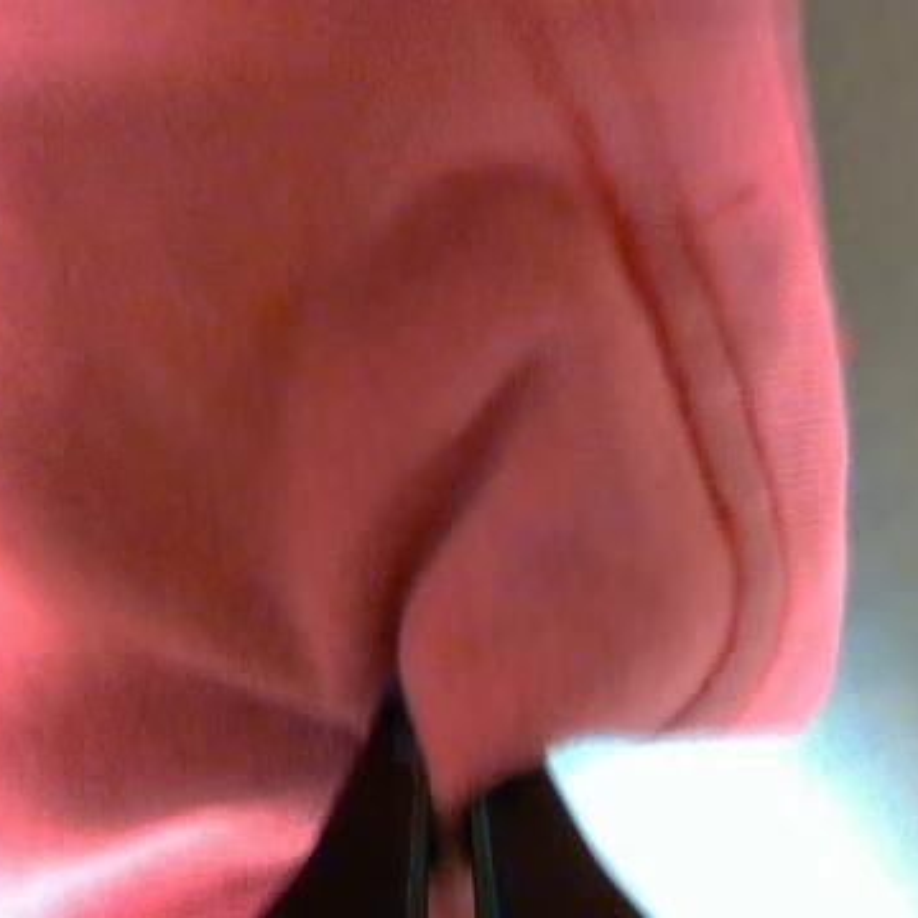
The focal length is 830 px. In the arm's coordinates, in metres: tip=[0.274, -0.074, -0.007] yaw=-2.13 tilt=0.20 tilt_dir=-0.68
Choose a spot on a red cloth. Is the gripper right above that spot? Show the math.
Red cloth: pixel (238, 342)
Going straight down, the gripper lands at: (441, 732)
Offset right in the image: about -0.021 m
Offset up in the image: about 0.047 m
Image right, in the arm's axes = (cos(yaw), sin(yaw)) = (cos(-2.13), sin(-2.13)) = (-0.531, -0.848)
Image up, in the arm's axes = (-sin(yaw), cos(yaw)) = (0.848, -0.531)
Move = offset right * image right + offset up * image up = -0.021 * (-0.531, -0.848) + 0.047 * (0.848, -0.531) = (0.051, -0.007) m
New position = tip + move = (0.274, -0.074) + (0.051, -0.007) = (0.325, -0.081) m
Distance to move = sqrt(0.051^2 + (-0.007)^2) = 0.051 m
Lined up (within 0.02 m)? 0.051 >= 0.02, so no
